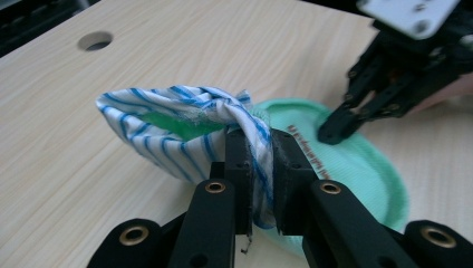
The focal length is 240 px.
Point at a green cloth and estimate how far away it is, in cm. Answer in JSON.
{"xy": [350, 163], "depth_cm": 23.0}
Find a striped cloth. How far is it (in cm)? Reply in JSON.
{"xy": [192, 104], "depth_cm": 12.3}
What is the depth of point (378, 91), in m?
0.224
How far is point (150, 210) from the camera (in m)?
0.209
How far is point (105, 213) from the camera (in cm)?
20.7
